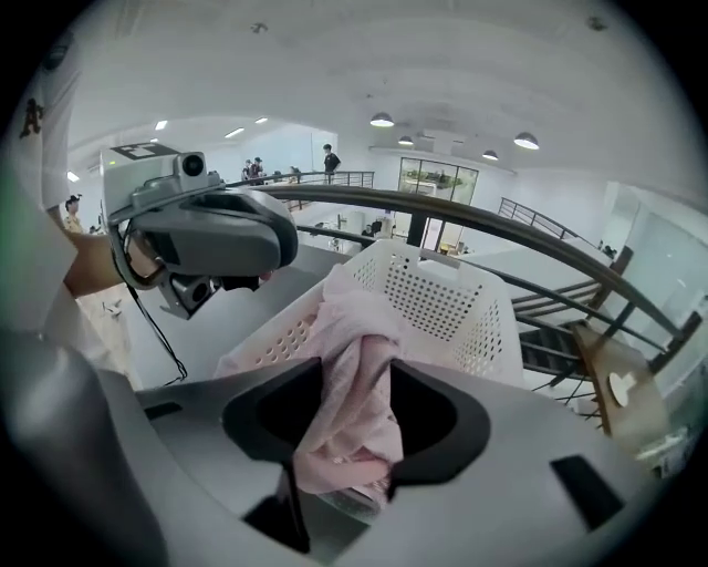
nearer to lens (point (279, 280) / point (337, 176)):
Point (279, 280).
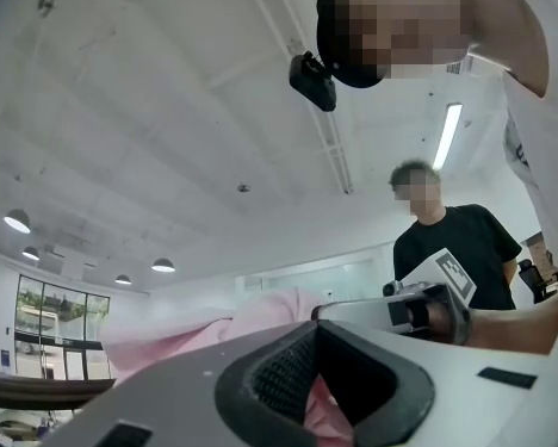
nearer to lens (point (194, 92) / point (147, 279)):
Point (194, 92).
